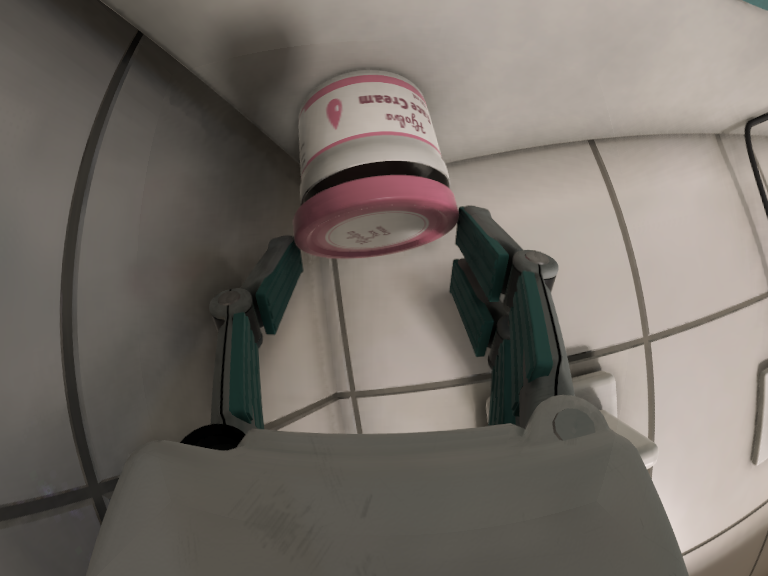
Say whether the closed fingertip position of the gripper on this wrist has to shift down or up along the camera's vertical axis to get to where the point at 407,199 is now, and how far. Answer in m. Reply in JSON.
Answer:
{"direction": "up", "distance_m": 0.020}

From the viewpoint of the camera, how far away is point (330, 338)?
8.23 inches

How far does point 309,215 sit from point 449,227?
0.203ft

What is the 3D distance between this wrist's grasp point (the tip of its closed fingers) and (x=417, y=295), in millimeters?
72

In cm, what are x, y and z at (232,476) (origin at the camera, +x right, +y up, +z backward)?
(-1.9, -2.4, -3.2)

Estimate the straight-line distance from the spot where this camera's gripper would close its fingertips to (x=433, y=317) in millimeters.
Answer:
75

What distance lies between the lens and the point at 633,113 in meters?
0.135

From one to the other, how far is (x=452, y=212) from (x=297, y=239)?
61 millimetres

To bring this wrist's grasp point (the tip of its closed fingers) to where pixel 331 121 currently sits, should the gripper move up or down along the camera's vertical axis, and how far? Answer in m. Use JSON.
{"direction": "up", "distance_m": 0.054}

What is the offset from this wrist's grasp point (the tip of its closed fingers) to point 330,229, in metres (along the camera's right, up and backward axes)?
(-0.018, 0.014, 0.011)

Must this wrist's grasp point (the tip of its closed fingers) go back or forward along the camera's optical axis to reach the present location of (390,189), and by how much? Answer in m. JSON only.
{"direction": "back", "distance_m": 0.032}

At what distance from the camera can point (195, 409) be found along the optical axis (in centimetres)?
9.1

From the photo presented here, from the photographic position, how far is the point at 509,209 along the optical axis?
18.6 cm

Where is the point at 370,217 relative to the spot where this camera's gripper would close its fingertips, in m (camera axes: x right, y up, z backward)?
(-0.002, 0.017, 0.016)

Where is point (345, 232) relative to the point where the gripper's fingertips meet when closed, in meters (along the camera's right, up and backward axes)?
(-0.013, 0.014, 0.004)

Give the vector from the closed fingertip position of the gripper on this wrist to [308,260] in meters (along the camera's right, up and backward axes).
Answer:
(-0.047, 0.009, -0.071)

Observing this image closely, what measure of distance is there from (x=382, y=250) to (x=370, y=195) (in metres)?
0.064

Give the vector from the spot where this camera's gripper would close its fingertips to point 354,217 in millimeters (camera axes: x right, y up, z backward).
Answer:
(-8, 17, 18)

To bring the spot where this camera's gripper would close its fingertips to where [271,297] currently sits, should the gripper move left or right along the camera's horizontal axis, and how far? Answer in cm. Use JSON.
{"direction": "left", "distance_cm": 3.5}

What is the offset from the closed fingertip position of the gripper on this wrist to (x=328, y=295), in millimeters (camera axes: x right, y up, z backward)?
(-35, -14, -83)
